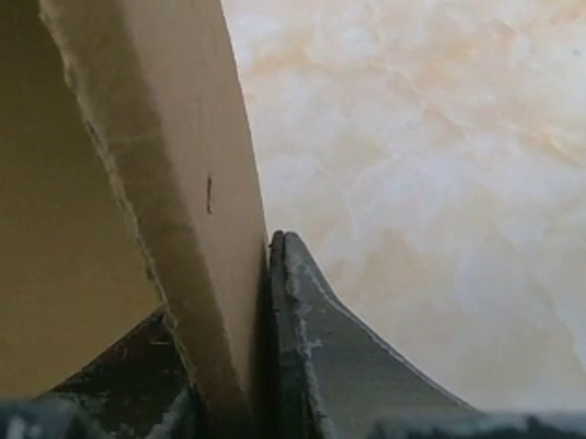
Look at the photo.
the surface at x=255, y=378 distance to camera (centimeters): 9
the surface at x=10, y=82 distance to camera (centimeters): 13
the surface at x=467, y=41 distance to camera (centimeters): 30
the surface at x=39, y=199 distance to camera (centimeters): 15
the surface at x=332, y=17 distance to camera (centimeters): 33
